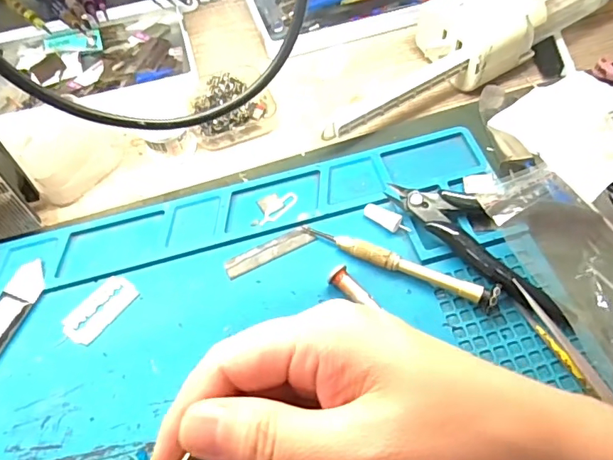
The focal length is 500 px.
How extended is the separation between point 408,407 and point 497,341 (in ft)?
0.456

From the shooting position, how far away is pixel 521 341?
0.265 metres

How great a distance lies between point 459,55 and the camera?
0.344m

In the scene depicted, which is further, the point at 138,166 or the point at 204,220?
the point at 138,166

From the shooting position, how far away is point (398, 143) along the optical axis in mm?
336

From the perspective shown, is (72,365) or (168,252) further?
(168,252)

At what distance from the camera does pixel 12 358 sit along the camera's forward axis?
0.273m

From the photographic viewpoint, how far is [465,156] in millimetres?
328

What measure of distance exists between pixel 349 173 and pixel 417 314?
103 mm

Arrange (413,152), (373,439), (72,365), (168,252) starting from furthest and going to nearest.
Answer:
1. (413,152)
2. (168,252)
3. (72,365)
4. (373,439)

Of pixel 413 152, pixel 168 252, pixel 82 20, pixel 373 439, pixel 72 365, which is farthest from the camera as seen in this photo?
pixel 82 20

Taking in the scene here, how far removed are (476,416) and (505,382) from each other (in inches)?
0.75

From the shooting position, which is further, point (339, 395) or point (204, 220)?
point (204, 220)

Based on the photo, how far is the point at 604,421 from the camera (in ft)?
0.520

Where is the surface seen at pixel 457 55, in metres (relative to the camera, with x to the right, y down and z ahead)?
(0.105, -0.121, 0.345)

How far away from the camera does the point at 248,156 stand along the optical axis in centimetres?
34.6

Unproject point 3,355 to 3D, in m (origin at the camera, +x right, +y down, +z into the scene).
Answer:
(-0.167, 0.069, 0.273)

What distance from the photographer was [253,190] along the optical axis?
32.2cm

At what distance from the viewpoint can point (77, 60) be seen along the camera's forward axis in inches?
15.60

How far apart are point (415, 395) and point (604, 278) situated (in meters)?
0.184

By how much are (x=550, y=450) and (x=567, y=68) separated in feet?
0.995

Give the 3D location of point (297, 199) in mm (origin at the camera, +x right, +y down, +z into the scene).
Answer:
(-6, -20, 319)

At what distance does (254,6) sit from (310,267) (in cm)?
24.6
